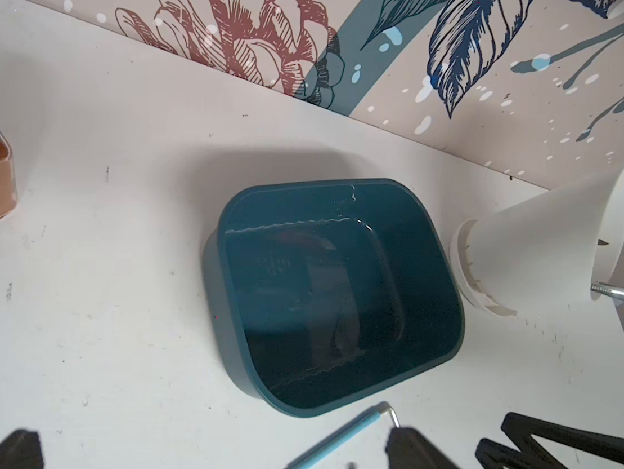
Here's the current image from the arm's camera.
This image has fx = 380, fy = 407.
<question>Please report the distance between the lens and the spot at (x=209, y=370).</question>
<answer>Roughly 30.1 centimetres.</answer>
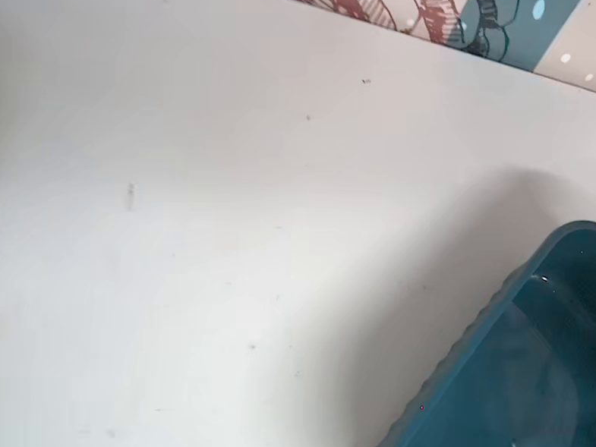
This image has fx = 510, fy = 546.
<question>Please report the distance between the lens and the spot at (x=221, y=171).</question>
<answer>Roughly 32.2 centimetres.</answer>
